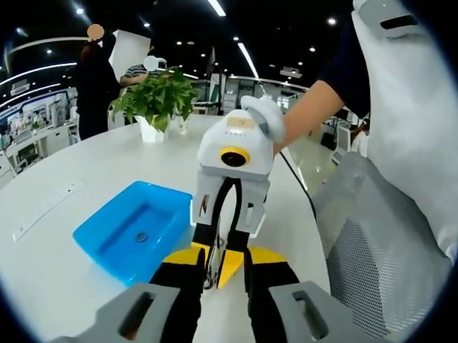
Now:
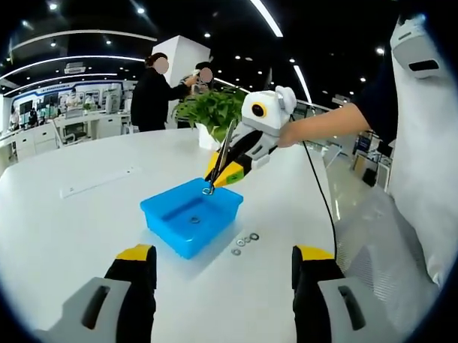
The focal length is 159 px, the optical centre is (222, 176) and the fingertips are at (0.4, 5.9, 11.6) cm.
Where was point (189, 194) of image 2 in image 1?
[131, 203]
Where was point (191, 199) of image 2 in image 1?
[134, 209]
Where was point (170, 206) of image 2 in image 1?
[109, 227]
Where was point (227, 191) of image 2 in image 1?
[175, 192]
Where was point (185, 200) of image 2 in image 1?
[128, 212]
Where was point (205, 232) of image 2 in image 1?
[154, 252]
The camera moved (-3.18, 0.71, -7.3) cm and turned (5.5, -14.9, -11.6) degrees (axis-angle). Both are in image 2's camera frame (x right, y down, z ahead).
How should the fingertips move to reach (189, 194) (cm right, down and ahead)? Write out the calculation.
Same point in image 1: (131, 203)
Lens distortion: too large to triangulate
Estimated depth ≈ 35.2 cm
Right of the camera ≈ -7.5 cm
Down from the camera ≈ 4.0 cm
Offset = (right, down, depth) - fingertips = (-7.5, 4.0, 35.2) - (0.4, 5.9, 11.6) = (-7.9, -1.9, 23.6) cm
Between the fingers? no
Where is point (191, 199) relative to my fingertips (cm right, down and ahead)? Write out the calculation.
Same point in image 1: (134, 209)
Lens distortion: too large to triangulate
Estimated depth ≈ 36.2 cm
Right of the camera ≈ -7.4 cm
Down from the camera ≈ 5.3 cm
Offset = (right, down, depth) - fingertips = (-7.4, 5.3, 36.2) - (0.4, 5.9, 11.6) = (-7.8, -0.6, 24.6) cm
Between the fingers? no
